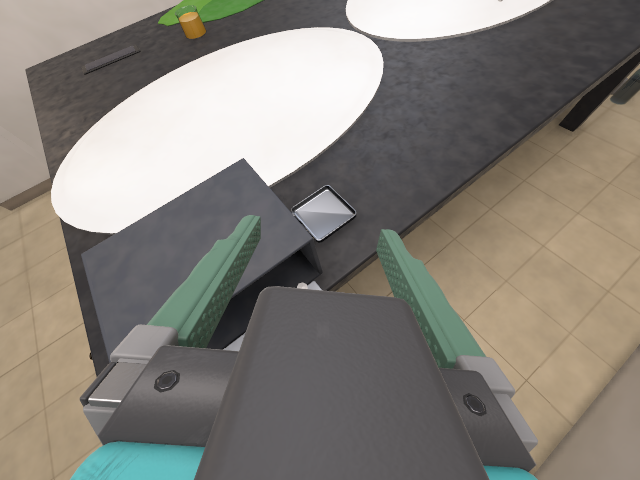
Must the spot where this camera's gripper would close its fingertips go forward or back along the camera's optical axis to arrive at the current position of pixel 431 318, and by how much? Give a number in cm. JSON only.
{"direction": "back", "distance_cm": 7.5}

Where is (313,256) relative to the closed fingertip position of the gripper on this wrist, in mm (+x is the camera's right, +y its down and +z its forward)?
(-13, 37, 319)

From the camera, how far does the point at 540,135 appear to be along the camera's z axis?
1.692 metres

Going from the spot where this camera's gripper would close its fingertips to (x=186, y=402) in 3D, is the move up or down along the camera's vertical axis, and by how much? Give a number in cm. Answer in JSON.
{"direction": "down", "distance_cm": 3.7}

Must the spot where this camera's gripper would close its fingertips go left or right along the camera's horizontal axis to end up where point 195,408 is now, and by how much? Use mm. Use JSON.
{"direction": "left", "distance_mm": 24}

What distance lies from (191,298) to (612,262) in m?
1.946

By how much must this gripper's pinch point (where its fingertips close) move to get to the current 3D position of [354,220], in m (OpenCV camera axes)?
(0.090, -0.046, 0.472)

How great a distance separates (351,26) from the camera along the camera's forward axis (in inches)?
43.35

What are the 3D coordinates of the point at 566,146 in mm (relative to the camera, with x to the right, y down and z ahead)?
(1629, -618, 1626)

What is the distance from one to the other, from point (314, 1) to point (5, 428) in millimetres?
2641

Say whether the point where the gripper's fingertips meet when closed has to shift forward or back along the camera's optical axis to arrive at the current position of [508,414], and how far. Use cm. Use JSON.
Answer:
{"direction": "back", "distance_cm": 10.4}

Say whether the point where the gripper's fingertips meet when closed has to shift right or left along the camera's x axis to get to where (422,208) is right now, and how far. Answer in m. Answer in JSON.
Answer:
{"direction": "right", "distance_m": 0.264}

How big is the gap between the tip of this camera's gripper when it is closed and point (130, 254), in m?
0.448

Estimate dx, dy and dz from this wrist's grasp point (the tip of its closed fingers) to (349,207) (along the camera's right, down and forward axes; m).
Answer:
(0.078, -0.081, 0.480)

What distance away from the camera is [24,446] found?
117.4 cm

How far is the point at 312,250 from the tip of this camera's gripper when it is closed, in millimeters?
293

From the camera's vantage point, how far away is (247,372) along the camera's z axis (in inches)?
1.31

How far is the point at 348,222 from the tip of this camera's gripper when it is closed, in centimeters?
47.0

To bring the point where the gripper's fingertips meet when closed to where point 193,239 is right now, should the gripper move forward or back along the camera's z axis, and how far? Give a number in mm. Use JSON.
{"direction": "forward", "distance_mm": 282}

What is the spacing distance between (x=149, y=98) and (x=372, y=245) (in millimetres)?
1039
